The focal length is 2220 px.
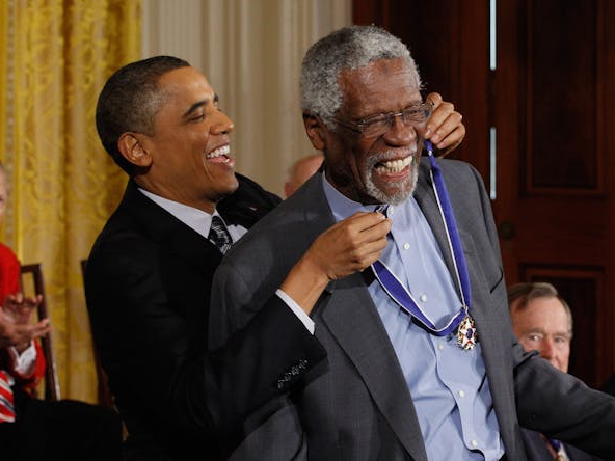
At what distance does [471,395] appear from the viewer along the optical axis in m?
4.05

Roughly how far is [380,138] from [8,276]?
17.4ft

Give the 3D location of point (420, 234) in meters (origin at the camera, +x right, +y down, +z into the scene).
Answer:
(0.22, 0.01, 4.27)

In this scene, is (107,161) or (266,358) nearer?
(266,358)

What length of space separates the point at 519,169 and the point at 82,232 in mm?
2526

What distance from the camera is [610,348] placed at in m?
11.6

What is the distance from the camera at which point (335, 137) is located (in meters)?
4.14

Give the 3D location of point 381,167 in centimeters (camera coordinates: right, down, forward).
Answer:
(14, -11, 406)

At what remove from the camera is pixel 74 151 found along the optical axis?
10.7 meters

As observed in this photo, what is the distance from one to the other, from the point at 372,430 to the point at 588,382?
26.0 feet

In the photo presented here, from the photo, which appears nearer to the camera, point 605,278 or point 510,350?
point 510,350

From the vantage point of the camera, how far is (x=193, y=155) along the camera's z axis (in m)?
4.94

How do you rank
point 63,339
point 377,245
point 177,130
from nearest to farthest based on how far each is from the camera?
point 377,245 → point 177,130 → point 63,339

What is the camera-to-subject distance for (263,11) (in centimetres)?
1205

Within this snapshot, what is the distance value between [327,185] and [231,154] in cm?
716

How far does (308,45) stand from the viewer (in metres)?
11.9

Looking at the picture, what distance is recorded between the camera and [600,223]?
11.7 meters

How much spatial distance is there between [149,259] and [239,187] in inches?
32.8

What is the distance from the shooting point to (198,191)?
4.98 meters

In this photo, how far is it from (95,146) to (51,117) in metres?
0.31

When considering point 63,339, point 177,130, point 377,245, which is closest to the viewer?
point 377,245

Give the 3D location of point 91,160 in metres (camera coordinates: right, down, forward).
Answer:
(-1.04, -0.34, 10.77)

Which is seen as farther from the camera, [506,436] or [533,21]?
[533,21]
